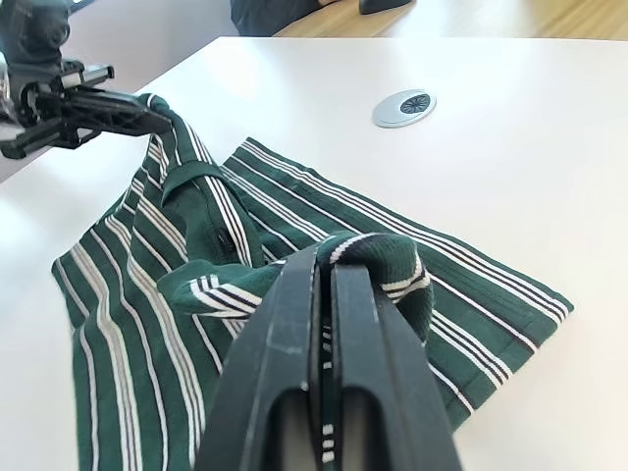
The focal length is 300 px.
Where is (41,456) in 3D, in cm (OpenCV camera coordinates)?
(-18.4, 13.7, 19.2)

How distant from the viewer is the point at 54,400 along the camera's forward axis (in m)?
0.218

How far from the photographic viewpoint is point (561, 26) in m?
0.293

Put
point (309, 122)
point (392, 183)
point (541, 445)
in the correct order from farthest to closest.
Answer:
point (309, 122) → point (392, 183) → point (541, 445)

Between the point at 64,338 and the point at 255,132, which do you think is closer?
the point at 64,338

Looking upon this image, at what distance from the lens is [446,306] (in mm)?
157

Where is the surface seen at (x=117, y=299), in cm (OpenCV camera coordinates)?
(-17.4, 4.3, 25.7)

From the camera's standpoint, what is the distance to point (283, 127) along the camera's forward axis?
35.3 centimetres

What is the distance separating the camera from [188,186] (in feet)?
0.799

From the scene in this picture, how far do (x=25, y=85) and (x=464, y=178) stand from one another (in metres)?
0.350

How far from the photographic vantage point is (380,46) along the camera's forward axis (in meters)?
0.391

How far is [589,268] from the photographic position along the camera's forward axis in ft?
0.473

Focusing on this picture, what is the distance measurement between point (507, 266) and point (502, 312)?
27 mm

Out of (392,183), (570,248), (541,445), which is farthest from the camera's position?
(392,183)

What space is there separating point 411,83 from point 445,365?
28.3cm

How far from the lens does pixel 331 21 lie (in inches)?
22.80

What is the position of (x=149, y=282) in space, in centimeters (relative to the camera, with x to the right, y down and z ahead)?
(-14.3, 2.7, 25.1)

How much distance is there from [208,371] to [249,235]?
96 mm

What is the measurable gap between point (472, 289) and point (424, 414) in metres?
0.127

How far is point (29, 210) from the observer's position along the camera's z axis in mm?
507

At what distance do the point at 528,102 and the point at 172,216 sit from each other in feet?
1.009

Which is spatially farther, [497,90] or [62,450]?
[497,90]

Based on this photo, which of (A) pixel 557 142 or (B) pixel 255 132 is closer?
(A) pixel 557 142
